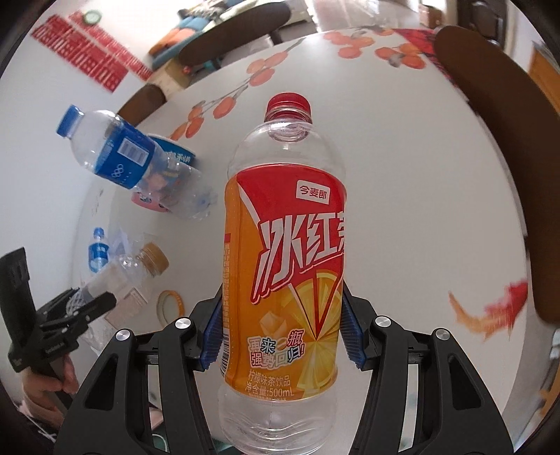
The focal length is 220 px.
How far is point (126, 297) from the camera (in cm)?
18.0
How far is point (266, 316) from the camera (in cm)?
7.9
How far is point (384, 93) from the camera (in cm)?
23.7
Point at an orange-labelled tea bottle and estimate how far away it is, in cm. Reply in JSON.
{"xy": [284, 190], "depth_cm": 8.3}
